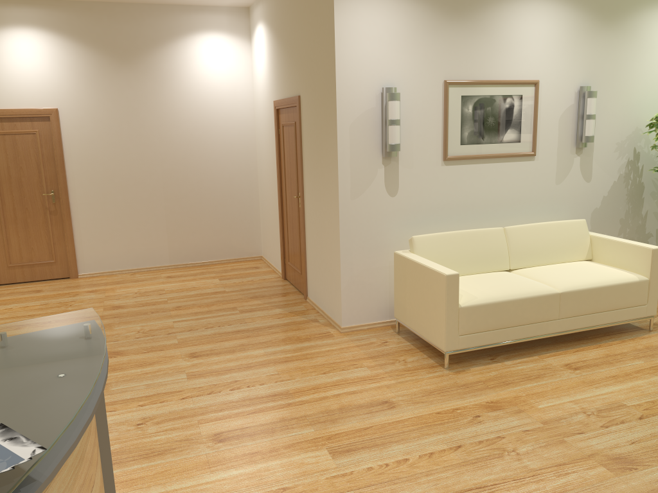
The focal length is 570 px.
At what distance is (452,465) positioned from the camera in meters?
3.08

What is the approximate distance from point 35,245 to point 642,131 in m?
7.06

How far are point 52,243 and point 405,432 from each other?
5.51 m

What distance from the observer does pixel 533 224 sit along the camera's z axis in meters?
5.21

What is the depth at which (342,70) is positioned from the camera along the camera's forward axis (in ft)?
15.3

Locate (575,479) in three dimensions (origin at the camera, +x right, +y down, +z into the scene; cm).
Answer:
(127, 120, 293)

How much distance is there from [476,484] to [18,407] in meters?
2.27

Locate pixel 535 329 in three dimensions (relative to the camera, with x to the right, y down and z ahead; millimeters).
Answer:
(1628, 656, 4489)

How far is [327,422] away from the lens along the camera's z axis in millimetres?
3570

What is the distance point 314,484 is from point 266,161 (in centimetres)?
497

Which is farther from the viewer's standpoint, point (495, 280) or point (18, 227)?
point (18, 227)

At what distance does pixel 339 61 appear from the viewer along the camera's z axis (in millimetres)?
4644

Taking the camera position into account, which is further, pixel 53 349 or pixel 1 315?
pixel 1 315

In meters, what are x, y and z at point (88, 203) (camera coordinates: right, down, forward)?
(-3.02, -0.55, 7.18)

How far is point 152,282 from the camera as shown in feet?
23.0

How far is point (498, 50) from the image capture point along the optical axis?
16.8 ft

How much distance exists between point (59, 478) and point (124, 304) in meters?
4.88

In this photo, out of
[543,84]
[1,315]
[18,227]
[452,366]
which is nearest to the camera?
[452,366]

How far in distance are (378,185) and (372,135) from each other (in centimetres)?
43

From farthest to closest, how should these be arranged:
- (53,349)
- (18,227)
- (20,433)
(18,227) > (53,349) > (20,433)

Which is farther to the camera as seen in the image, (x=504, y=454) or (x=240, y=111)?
(x=240, y=111)

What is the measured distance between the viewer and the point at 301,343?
487cm

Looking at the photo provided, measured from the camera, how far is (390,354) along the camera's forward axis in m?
4.59
